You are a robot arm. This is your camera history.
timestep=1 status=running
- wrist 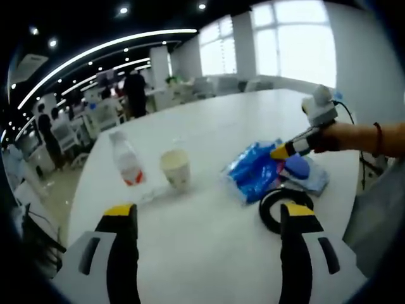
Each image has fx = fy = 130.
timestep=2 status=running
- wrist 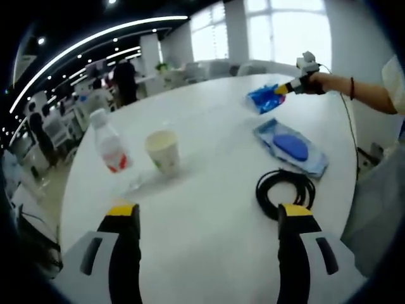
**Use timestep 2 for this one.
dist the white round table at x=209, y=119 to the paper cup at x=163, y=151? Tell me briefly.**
Looks like 27.0 cm.

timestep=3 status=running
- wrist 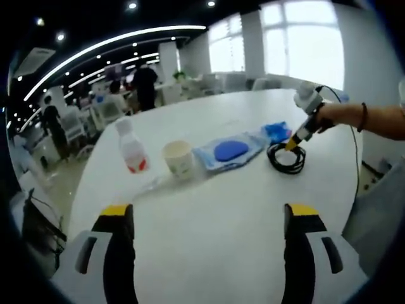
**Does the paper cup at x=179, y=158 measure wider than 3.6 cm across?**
Yep

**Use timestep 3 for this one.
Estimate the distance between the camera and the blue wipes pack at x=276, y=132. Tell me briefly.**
About 44.6 cm.

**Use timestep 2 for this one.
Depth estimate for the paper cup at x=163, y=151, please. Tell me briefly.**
Maybe 22.6 cm.

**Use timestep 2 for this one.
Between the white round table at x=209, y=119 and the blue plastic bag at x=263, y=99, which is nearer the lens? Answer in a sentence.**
The blue plastic bag is in front.

